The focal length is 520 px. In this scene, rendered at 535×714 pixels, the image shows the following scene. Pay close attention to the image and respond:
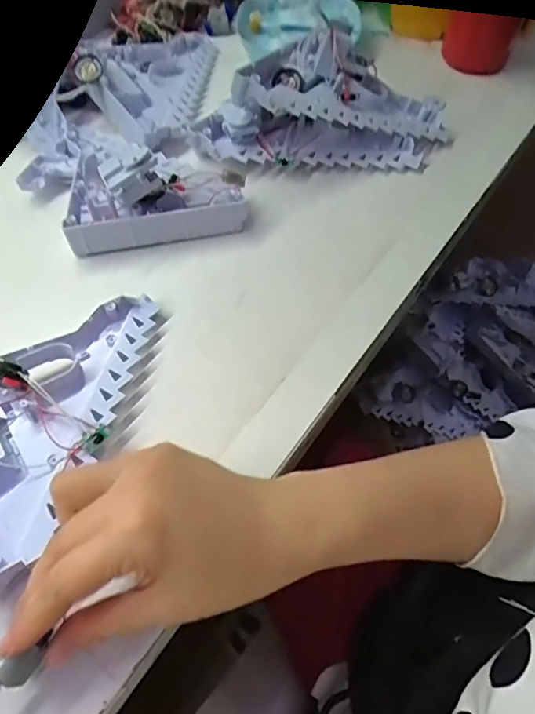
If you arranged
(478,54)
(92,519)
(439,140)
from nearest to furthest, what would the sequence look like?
(92,519), (439,140), (478,54)

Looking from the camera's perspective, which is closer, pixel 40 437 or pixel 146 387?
pixel 40 437

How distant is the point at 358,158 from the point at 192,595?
37.9 centimetres

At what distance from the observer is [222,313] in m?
0.375

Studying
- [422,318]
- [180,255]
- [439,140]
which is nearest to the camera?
[180,255]

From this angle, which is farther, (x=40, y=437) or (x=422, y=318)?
(x=422, y=318)

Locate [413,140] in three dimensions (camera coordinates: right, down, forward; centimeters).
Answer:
(12.7, -18.7, 45.1)

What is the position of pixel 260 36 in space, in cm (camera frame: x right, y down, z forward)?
(-0.7, -35.3, 57.2)

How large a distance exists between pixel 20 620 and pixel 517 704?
223mm

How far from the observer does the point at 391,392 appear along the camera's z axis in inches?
29.38

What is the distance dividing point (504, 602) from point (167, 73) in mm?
535

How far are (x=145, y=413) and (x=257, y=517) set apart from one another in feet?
0.405

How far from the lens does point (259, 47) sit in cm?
55.5

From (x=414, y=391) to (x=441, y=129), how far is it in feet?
1.254

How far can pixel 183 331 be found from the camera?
36.4cm

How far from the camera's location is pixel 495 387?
72.1 cm

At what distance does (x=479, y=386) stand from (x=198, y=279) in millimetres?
493

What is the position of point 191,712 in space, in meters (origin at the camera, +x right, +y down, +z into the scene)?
(-0.126, 0.587, 0.860)

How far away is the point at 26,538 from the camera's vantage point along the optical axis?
0.862 ft

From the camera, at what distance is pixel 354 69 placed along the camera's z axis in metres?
0.448

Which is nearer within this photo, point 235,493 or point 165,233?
point 235,493

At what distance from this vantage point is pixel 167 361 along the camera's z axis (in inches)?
13.83

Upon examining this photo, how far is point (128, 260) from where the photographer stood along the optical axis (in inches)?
15.56
